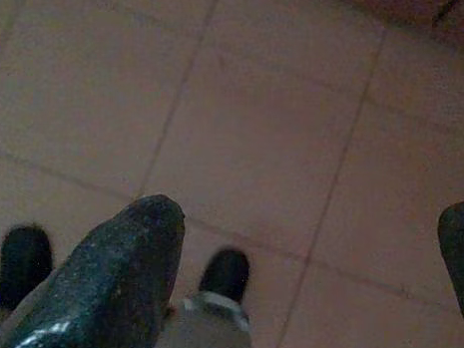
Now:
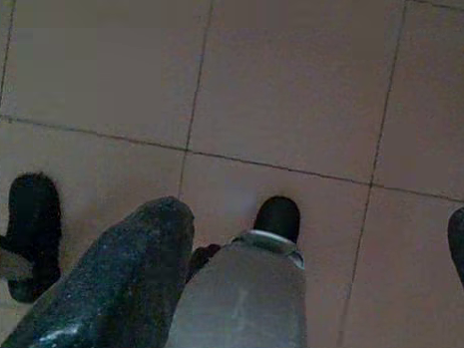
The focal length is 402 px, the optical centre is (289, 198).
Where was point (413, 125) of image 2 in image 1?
[355, 210]
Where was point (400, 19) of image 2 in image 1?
[355, 115]
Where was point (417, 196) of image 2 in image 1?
[350, 278]
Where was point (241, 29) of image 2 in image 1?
[210, 100]
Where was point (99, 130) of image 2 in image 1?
[59, 169]
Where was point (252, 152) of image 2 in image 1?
[201, 212]
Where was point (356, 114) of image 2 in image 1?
[304, 192]
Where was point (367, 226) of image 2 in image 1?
[299, 300]
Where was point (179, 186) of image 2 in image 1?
hidden
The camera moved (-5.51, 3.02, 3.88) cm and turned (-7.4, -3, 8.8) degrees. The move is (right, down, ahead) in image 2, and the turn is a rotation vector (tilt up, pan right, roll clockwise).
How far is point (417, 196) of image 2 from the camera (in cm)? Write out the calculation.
Same point in image 1: (350, 278)
Lens distortion: small
With the camera's turn undone = (350, 278) rotated by (7.4, 3, -8.8) degrees = (378, 214)
Parallax in x = 378 - 417 = -39 px
Pixels from centre = 378 - 289 = 89 px
Depth = (focal length * move right - pixels from centre * move ahead) / parallax = (402 * (-5.51) - 89 * 3.88) / (-39) = (-2215.02 - 345.32) / (-39) = -2560.34 / (-39) = 65.6 cm
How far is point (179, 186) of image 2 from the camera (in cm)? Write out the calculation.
Same point in image 1: hidden, so can't triangulate
Depth by eye ≈ 62.9 cm
